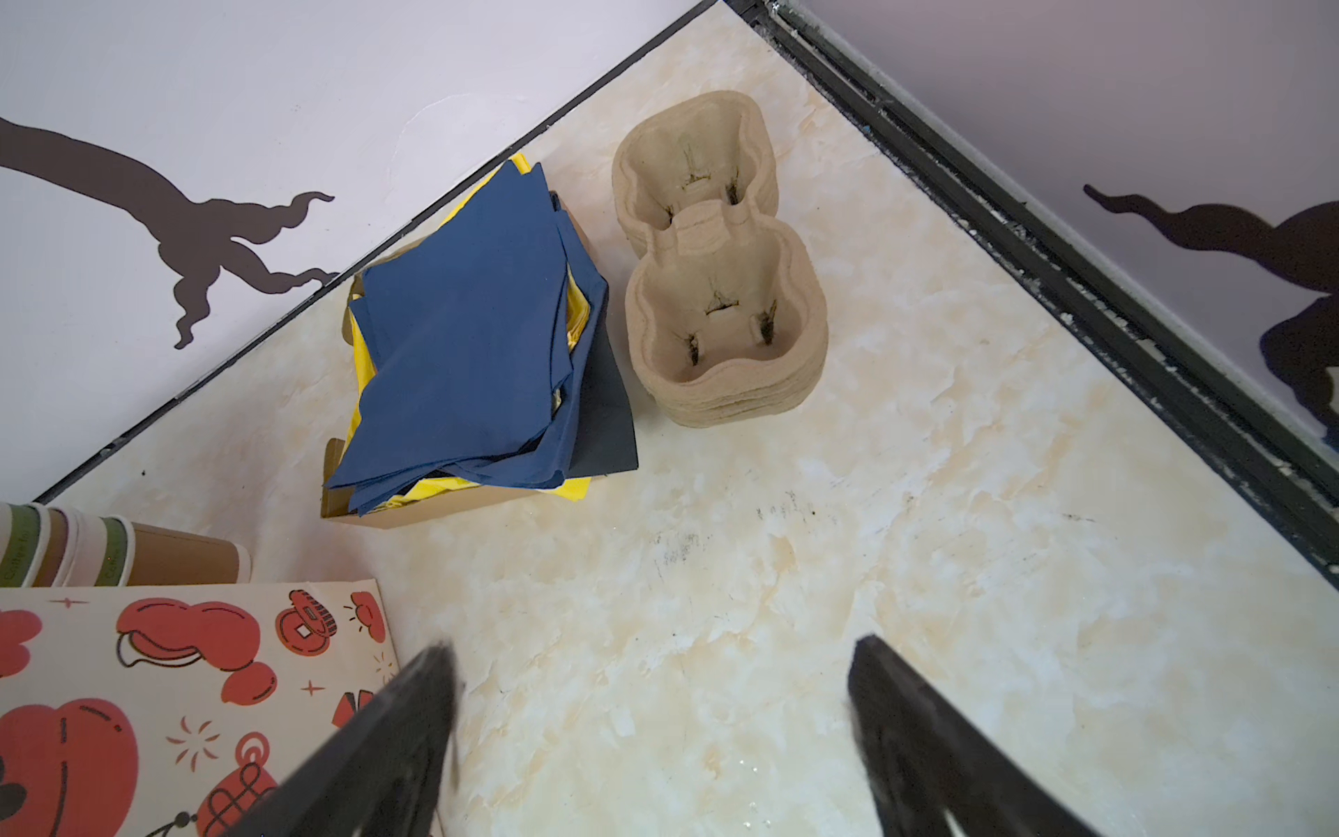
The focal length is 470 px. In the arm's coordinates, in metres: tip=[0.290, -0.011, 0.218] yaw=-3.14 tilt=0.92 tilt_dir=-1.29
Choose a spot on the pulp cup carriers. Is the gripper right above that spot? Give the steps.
Pulp cup carriers: at (717, 319)
Where the gripper would land: (768, 629)
Offset right in the image ≈ -0.009 m
Offset up in the image ≈ 0.171 m
Image right, in the arm's axes = (cos(yaw), sin(yaw)) = (cos(-3.14), sin(-3.14)) = (-1.000, -0.002)
Image up, in the arm's axes = (-sin(yaw), cos(yaw)) = (0.002, -1.000)
Move = offset right × image right + offset up × image up = -0.009 × (-1.000, -0.002) + 0.171 × (0.002, -1.000) = (0.009, -0.171) m
New position = tip + move = (0.290, -0.011) + (0.009, -0.171) = (0.299, -0.182) m
Distance to move = √(0.009² + (-0.171)²) = 0.171 m
Lined up (within 0.02 m)? 0.171 ≥ 0.02, so no
